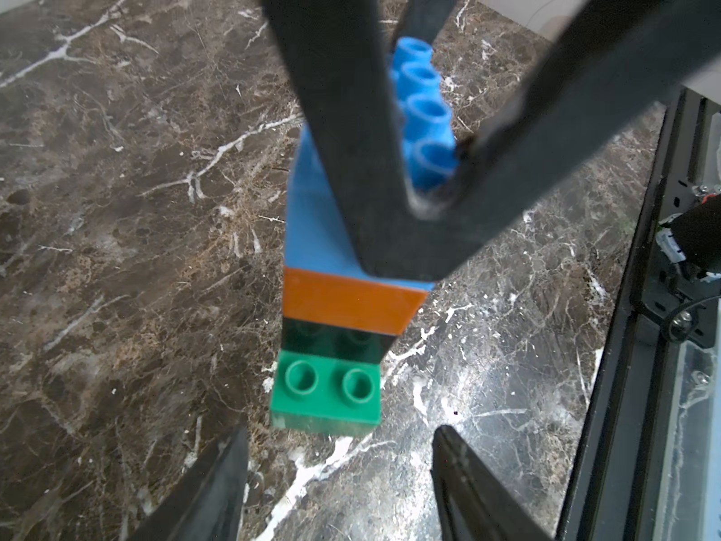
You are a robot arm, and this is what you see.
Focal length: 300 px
(1) Can you tell how far the oblong green brick at <326, 397> is from the camera (cm)?
Solution: 8.5 centimeters
(2) For this image, is the camera closer to the orange brick at <348, 300> or not, when compared with the surface at <484, 279>? Write 1 for yes and 0 for no.
Solution: 1
(3) Need the farther of the surface at <568, 205> and the surface at <544, 474> from the camera.
Solution: the surface at <568, 205>
(4) Can you tell how far the surface at <304, 379> is from the camera (cm)?
Solution: 8.5 centimeters
(5) Please compute the straight-line distance between the orange brick at <348, 300> and the oblong green brick at <326, 397>. [cm]
Solution: 3.3 centimeters
